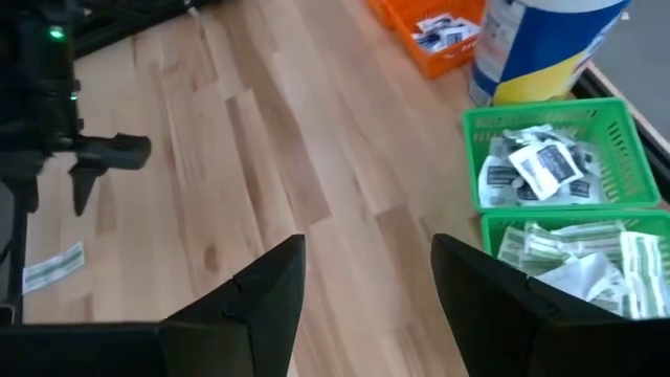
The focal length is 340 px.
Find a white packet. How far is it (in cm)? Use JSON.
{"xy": [498, 173], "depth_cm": 33.2}
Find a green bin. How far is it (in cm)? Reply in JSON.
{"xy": [597, 119], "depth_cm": 34.7}
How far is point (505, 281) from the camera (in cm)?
7.2
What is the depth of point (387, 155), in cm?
41.0
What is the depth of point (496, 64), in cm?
32.4
